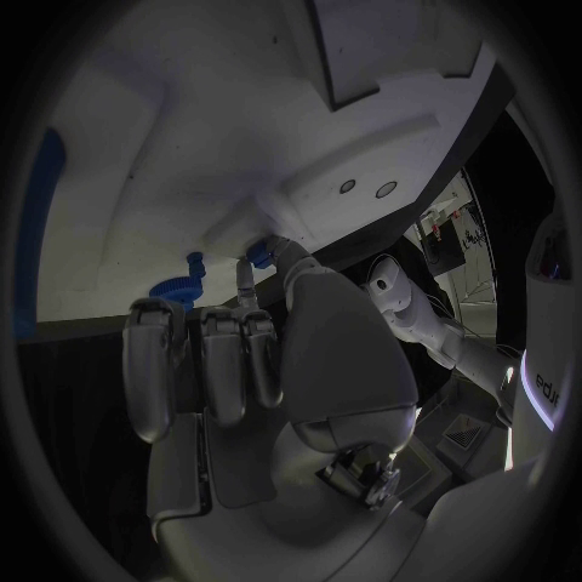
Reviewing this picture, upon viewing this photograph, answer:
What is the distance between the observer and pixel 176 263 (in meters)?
0.12

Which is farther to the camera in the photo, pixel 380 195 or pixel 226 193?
pixel 380 195

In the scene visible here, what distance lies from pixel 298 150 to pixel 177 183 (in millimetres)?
64

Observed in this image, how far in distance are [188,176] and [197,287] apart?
117 millimetres

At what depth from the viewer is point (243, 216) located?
0.10m

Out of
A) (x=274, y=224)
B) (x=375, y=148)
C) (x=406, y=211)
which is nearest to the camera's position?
(x=375, y=148)

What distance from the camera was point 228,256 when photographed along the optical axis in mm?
135

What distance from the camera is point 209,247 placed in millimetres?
118

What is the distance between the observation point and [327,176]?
9.0 cm

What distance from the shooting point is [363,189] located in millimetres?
116

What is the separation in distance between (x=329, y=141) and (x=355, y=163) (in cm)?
2.2

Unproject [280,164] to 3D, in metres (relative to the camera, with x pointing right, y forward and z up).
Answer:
(-0.003, 0.080, 0.056)

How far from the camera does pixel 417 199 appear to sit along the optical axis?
193 mm

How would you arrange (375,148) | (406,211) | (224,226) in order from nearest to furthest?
(375,148)
(224,226)
(406,211)

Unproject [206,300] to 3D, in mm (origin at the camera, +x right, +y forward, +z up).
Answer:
(-137, 261, -14)

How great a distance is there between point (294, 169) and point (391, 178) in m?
0.09

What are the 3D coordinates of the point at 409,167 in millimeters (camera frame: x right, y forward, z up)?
(103, 100, 82)

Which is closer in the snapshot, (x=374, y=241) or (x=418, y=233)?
(x=374, y=241)

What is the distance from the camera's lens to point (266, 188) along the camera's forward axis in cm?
9.4

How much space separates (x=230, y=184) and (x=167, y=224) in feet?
0.14

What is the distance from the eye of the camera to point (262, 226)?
11.5 cm

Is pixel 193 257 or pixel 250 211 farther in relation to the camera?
pixel 193 257

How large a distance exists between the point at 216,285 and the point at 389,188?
0.23 metres
